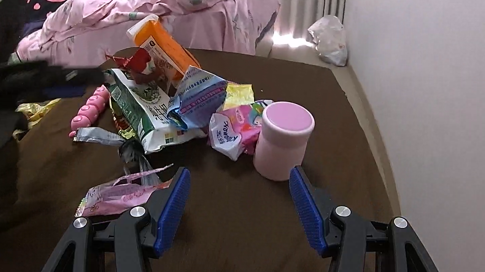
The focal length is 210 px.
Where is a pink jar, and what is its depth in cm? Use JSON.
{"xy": [283, 139], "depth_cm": 17.6}
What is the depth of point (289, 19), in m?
2.030
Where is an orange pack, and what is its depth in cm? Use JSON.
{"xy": [163, 44], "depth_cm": 21.8}
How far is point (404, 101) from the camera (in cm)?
69.2
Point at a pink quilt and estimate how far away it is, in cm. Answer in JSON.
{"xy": [172, 4], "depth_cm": 50.4}
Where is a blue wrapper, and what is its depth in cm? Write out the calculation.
Position in the image: (199, 98)
Edges: (181, 129), (212, 74)
Size in the image = √((212 − 181)² + (129 − 74)²) = 63 px
Actual size ≈ 6.5 cm
Depth = focal length × actual size / size in the image = 210 × 6.5 / 63 = 21.7 cm
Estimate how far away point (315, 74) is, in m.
0.429
